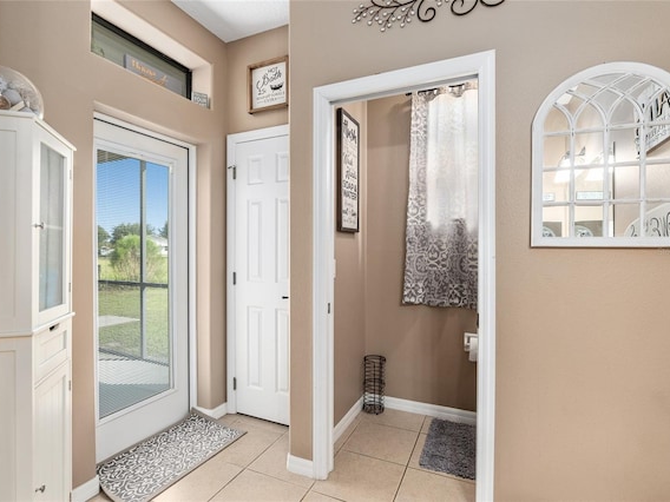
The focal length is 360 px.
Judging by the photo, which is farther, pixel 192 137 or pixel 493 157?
pixel 192 137

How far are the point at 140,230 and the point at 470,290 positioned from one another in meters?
2.37

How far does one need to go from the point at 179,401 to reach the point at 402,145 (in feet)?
8.59

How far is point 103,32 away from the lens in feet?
7.00

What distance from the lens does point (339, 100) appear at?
1.98 m

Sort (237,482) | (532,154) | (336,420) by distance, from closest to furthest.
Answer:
(532,154) < (237,482) < (336,420)

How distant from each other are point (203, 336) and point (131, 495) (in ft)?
3.49

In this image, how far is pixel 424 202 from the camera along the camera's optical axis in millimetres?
2801

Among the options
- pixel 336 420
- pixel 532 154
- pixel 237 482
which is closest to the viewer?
pixel 532 154

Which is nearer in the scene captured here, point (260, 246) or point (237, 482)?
point (237, 482)

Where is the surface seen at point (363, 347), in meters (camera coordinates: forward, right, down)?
(3.02, 0.24, 0.80)

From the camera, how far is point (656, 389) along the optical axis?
4.86ft

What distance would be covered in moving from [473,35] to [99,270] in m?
2.37

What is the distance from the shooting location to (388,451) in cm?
234

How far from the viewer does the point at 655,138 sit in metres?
1.48

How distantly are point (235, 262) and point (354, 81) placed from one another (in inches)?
63.6

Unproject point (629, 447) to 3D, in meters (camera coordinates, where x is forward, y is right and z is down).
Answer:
(1.51, 1.20, 0.80)

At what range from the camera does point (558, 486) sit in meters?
1.60

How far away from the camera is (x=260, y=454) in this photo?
2.27 meters

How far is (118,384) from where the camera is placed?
2243mm

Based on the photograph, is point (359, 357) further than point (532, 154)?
Yes

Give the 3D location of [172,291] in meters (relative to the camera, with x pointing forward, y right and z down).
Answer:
(2.60, -1.19, 0.30)

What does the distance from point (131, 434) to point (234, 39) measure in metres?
2.94
